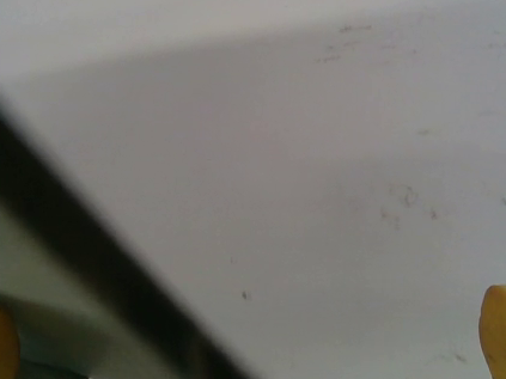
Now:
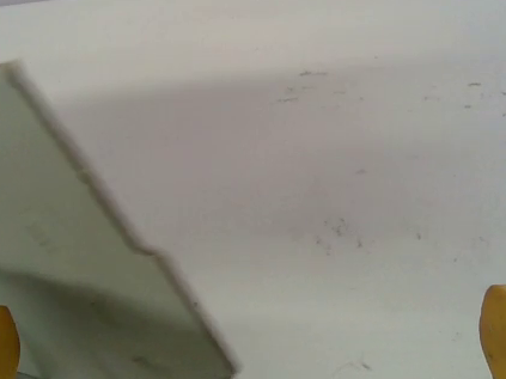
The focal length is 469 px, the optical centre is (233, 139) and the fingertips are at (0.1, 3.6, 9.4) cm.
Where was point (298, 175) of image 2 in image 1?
[349, 140]
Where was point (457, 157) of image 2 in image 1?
out of view
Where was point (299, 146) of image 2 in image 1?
[347, 108]
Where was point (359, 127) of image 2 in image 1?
[415, 83]
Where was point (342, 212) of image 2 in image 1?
[406, 179]
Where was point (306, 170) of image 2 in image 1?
[358, 134]
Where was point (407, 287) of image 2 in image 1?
[498, 261]
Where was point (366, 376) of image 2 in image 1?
[460, 369]
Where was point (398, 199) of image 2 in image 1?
[473, 160]
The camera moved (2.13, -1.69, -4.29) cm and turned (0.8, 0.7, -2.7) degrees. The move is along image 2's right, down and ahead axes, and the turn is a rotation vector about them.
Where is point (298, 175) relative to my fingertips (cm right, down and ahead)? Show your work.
Match in image 1: (349, 140)
Lens distortion: small
Without the rotation = (349, 140) rotated by (-0.8, -0.7, 2.7) degrees = (343, 152)
Parallax in x = 343 − 298 = 45 px
Pixels from centre = 343 − 233 = 110 px
Depth = (focal length × move right − pixels from centre × move ahead) ÷ parallax = (469 × 2.13 − 110 × (-4.29)) ÷ 45 = (998.97 − (-471.9)) ÷ 45 = 1470.87 ÷ 45 = 32.7 cm
Right of the camera = (x − centre x) × depth ÷ focal length = (298 − 233) × 32.7 ÷ 469 = 4.5 cm
Down from the camera = (y − centre y) × depth ÷ focal length = (175 − 139) × 32.7 ÷ 469 = 2.5 cm
From the fingertips = (right, down, depth) − fingertips = (4.5, 2.5, 32.7) − (0.1, 3.6, 9.4) = (4.4, -1.1, 23.3) cm
Between the fingers? no
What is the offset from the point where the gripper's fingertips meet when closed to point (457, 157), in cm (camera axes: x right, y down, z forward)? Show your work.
Match in image 1: out of view, so can't triangulate
Depth by eye ≈ 30.4 cm
Right of the camera ≈ 14.7 cm
Down from the camera ≈ 1.2 cm
From the fingertips = (right, down, depth) − fingertips = (14.7, 1.2, 30.4) − (0.1, 3.6, 9.4) = (14.6, -2.4, 21.0) cm
Between the fingers? no
